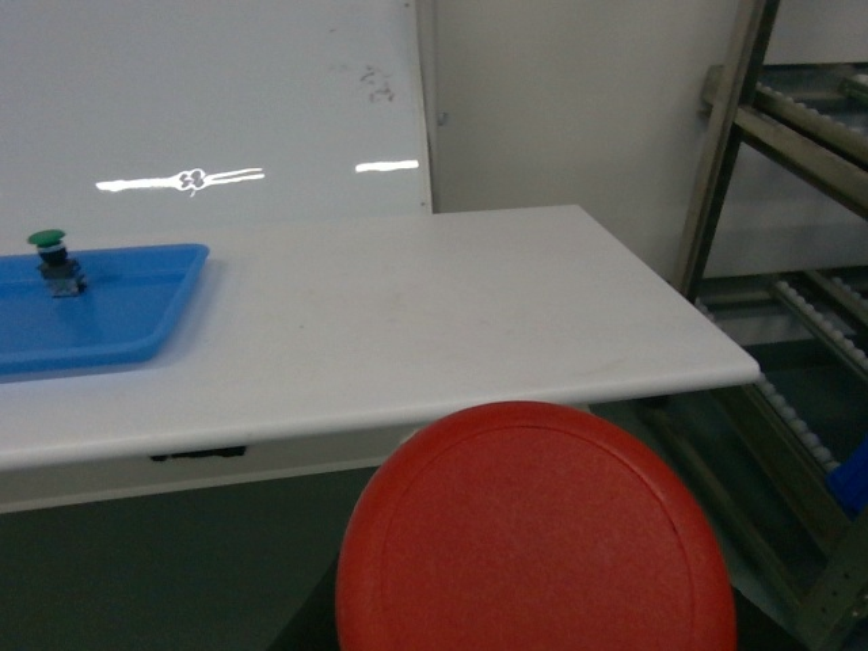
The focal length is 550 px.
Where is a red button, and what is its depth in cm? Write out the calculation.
Location: (535, 530)
Endpoints: (347, 526), (709, 526)
Span in pixels = 709 - 347 = 362 px
Actual span ≈ 4.7 cm
Distance = focal length × actual span / span in pixels = 550 × 4.7 / 362 = 7.1 cm
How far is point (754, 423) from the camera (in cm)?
116.9
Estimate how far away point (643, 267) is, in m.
0.738
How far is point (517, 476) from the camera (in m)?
0.071
